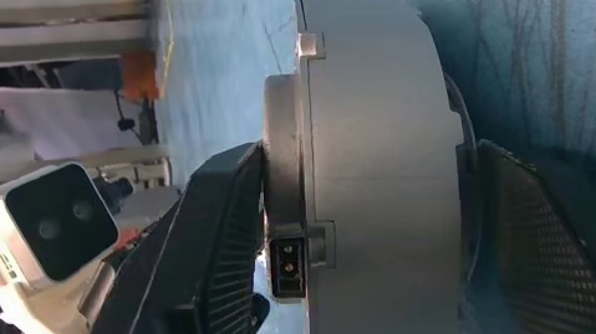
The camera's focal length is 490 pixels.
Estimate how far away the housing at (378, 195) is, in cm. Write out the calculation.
True size ≈ 3.6 cm
Endpoints: (266, 195), (458, 195)
Size in the image = 458 - 266 = 192 px
Distance = focal length · true size / size in the image = 490 · 3.6 / 192 = 9.2 cm
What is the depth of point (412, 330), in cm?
9.4
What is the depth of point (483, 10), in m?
0.111
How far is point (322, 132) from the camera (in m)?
0.092
